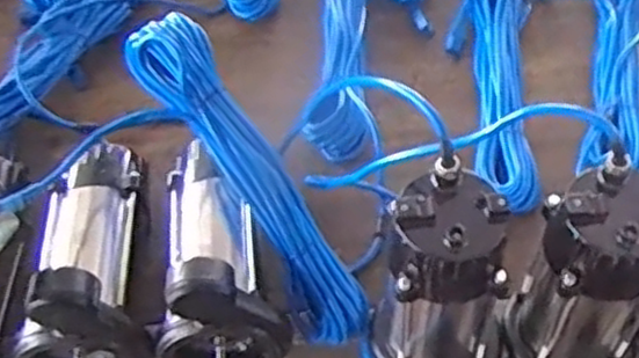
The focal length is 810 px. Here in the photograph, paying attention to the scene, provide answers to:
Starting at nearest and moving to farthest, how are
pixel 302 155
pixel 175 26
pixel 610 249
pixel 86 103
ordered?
pixel 610 249 < pixel 175 26 < pixel 302 155 < pixel 86 103

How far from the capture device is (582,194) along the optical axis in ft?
1.975

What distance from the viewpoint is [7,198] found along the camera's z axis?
27.53 inches

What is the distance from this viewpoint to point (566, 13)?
1.059 m

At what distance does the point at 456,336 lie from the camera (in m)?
0.720

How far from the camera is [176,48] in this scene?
0.762 meters

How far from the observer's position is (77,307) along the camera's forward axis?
2.202ft

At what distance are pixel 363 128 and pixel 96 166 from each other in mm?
291

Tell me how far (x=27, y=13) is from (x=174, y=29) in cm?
37.7

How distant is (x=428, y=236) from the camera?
0.606 metres

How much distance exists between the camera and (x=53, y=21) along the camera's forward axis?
97.2 cm

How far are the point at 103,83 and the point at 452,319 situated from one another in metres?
0.541

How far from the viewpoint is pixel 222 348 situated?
74.1cm

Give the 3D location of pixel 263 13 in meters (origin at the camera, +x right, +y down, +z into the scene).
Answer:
(-0.071, -0.213, 1.046)

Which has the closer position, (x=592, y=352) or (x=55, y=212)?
(x=592, y=352)

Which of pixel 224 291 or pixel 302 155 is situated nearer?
pixel 224 291

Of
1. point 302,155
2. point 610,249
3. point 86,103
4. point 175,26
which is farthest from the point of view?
point 86,103

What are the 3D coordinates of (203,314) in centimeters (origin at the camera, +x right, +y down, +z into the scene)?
(-9.7, 11.3, 68.2)

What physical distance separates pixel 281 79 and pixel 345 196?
0.585ft

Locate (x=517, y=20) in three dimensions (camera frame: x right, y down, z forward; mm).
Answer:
(244, -196, 988)

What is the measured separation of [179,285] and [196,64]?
23.0 centimetres

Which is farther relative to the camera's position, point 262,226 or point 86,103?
point 86,103

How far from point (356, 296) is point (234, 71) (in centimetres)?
36.8
